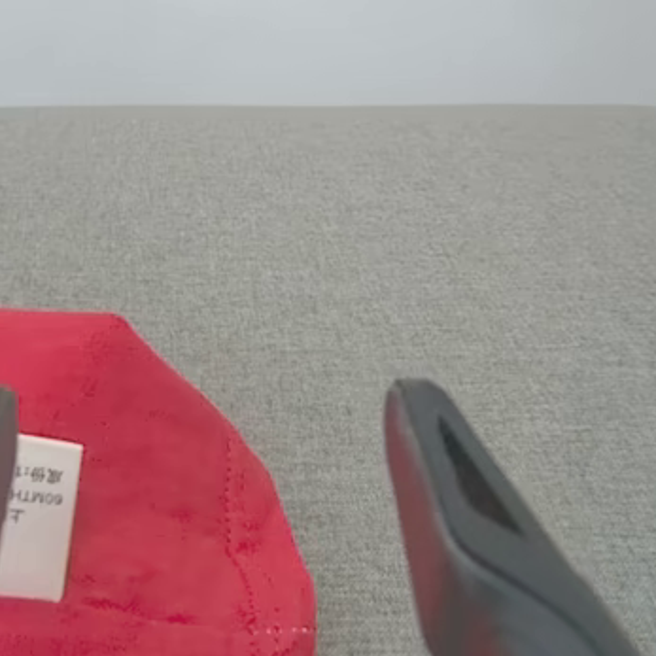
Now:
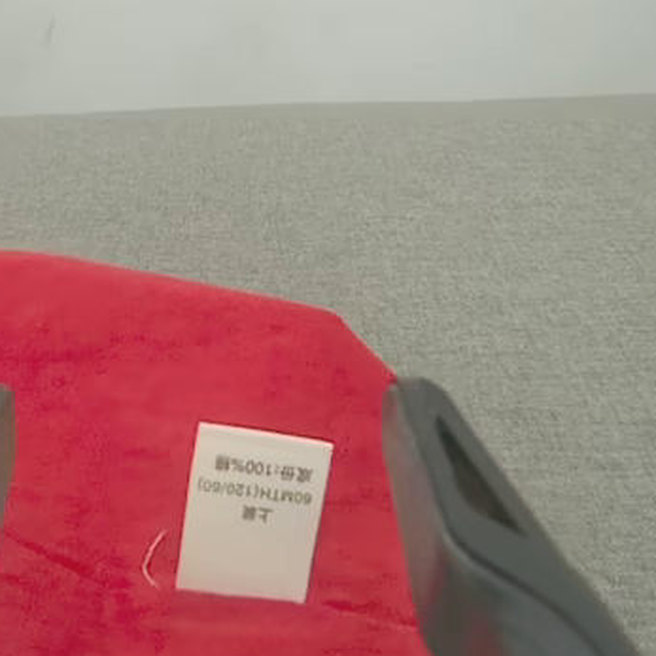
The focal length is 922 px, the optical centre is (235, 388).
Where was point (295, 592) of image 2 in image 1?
[52, 591]
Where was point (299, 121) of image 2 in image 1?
[152, 122]
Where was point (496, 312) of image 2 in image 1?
[309, 312]
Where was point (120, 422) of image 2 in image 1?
out of view
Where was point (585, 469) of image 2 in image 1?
[372, 463]
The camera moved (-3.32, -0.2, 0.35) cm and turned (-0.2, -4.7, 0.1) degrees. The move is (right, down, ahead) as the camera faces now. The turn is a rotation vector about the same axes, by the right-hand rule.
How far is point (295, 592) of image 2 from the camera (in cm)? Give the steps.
Match in image 1: (52, 591)
Lens distortion: small
With the camera's turn undone = (52, 591) rotated by (0.2, 4.7, -0.1) degrees = (130, 585)
Shift in x = 130 − 295 = -165 px
Pixels from centre = 130 − 235 = -105 px
Depth = (focal length × move right − pixels from centre × move ahead) / shift = (922 × (-3.32) − (-105) × 0.35) / (-165) = (-3061.04 − (-36.75)) / (-165) = -3024.29 / (-165) = 18.3 cm
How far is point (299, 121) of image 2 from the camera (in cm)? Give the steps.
Match in image 1: (152, 122)
Lens distortion: small
With the camera's turn undone = (152, 122) rotated by (0.2, 4.7, -0.1) degrees = (227, 120)
Shift in x = 227 − 299 = -72 px
Pixels from centre = 227 − 235 = -8 px
Depth = (focal length × move right − pixels from centre × move ahead) / shift = (922 × (-3.32) − (-8) × 0.35) / (-72) = (-3061.04 − (-2.8)) / (-72) = -3058.24 / (-72) = 42.5 cm
